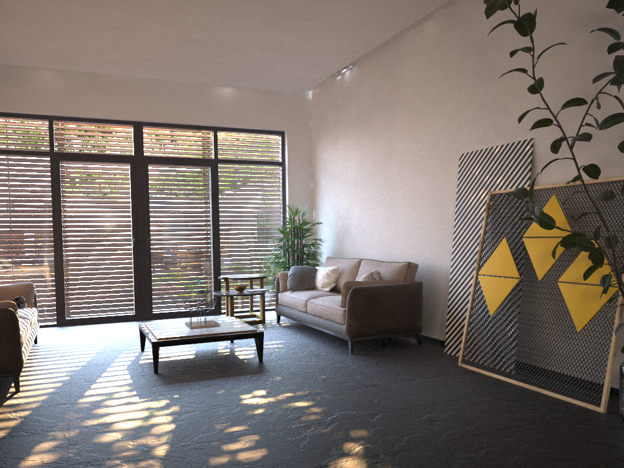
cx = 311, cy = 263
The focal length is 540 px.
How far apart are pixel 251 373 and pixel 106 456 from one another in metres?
1.87

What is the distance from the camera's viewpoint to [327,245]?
8.44m

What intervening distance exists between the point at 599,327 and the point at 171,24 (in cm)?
492

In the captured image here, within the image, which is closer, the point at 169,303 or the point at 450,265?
the point at 450,265

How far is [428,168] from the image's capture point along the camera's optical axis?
5.98 m

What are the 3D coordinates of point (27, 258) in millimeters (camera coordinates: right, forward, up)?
(-3910, 7406, 77)

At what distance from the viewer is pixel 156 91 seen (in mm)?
7832

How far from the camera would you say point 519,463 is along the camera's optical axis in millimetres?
2840

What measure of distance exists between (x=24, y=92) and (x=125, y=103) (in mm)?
1272

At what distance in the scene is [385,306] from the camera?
5599 mm

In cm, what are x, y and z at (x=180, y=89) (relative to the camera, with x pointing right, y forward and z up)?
(-194, 797, 257)

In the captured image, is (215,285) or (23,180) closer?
(23,180)

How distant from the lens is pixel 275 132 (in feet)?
28.5

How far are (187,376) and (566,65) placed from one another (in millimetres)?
4046

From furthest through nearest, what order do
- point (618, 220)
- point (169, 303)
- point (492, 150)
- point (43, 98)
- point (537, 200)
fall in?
point (169, 303) → point (43, 98) → point (492, 150) → point (537, 200) → point (618, 220)

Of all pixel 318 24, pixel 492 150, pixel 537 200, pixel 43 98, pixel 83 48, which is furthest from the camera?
pixel 43 98

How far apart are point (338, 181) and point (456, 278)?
313 cm

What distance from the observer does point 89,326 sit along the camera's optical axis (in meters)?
7.51

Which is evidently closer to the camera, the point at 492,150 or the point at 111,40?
the point at 492,150

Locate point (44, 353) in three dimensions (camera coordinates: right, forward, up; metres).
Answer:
(-2.87, 5.78, -0.96)

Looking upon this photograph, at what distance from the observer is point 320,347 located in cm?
588

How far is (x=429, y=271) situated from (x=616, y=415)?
2.72 meters

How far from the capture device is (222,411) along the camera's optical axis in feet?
12.3
